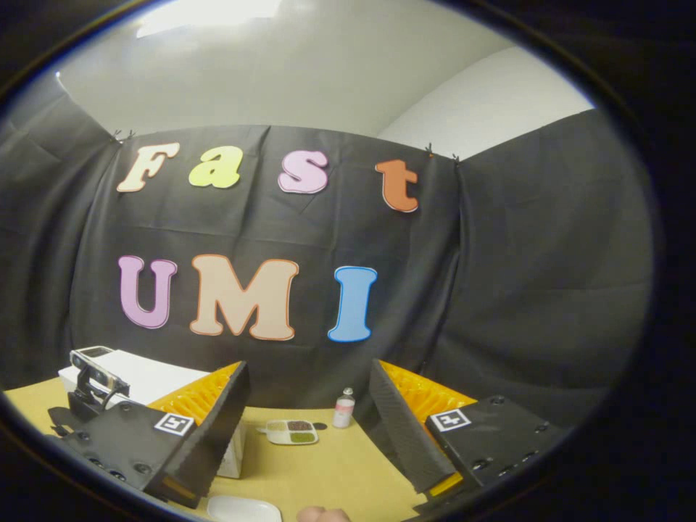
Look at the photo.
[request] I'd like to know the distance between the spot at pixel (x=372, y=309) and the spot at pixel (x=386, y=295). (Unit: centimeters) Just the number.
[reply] 8.2
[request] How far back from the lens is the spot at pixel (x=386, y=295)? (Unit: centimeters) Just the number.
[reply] 87.3
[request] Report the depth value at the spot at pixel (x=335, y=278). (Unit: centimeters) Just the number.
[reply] 81.8
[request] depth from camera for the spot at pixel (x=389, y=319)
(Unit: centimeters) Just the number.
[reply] 85.2
